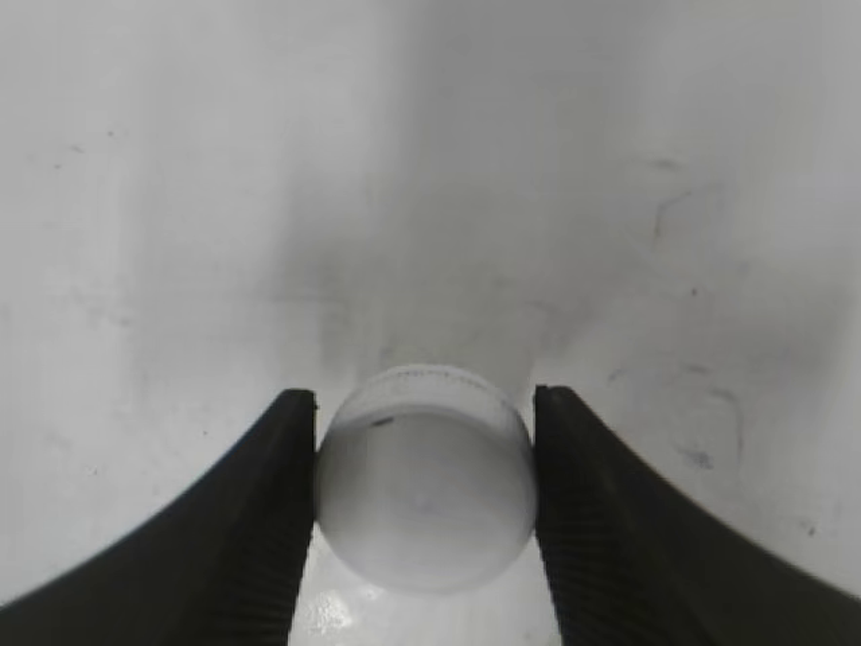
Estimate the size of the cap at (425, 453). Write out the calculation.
Actual size ≈ 3.7 cm
Edge pixels: (425, 365), (425, 592)
Size in pixels = 592 − 365 = 227 px
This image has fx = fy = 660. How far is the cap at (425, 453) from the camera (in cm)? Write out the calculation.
Depth = focal length × actual size ÷ size in pixels = 660 × 3.7 ÷ 227 = 10.8 cm
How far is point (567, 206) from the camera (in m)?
0.13
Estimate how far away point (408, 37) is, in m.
0.12
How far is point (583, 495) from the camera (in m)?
0.09
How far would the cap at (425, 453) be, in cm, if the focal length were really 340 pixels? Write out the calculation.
Depth = focal length × actual size ÷ size in pixels = 340 × 3.7 ÷ 227 = 5.5 cm
